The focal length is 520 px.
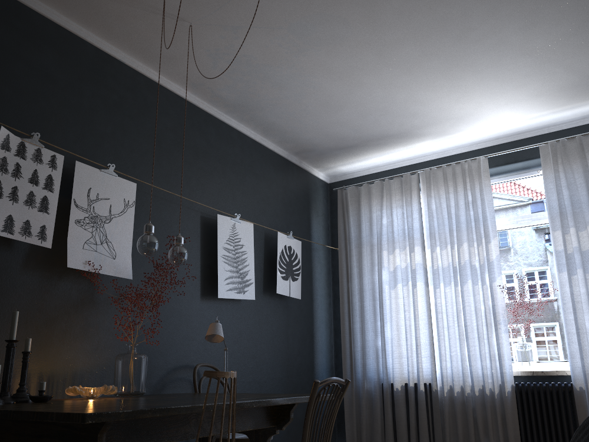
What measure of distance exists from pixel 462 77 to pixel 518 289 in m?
2.08

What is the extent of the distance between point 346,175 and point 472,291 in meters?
1.94

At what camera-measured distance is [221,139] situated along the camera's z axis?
176 inches

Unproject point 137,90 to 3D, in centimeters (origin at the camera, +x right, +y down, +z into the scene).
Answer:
(-112, -93, 374)

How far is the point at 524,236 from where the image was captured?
16.1ft

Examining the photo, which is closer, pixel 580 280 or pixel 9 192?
pixel 9 192

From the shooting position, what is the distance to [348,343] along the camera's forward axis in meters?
5.23

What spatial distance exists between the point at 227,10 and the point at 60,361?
229 centimetres

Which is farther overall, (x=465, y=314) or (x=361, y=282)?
(x=361, y=282)

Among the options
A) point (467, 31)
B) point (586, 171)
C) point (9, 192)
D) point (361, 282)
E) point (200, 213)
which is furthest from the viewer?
point (361, 282)

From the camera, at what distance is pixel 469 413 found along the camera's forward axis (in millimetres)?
4414

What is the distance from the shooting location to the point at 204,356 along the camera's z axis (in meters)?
3.86

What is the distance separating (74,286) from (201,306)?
1083 millimetres

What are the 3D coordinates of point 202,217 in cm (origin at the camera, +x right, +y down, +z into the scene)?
(-72, -3, 411)

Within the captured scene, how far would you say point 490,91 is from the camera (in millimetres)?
4202

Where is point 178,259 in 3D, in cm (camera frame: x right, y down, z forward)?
(-64, 21, 288)

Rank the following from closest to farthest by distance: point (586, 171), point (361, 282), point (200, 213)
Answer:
point (200, 213) → point (586, 171) → point (361, 282)

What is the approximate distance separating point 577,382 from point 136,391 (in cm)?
333

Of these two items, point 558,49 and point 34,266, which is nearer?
point 34,266

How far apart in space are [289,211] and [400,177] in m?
1.20

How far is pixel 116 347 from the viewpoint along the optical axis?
3228mm

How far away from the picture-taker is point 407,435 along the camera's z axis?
15.5 ft

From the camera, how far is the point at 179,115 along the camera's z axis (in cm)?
407
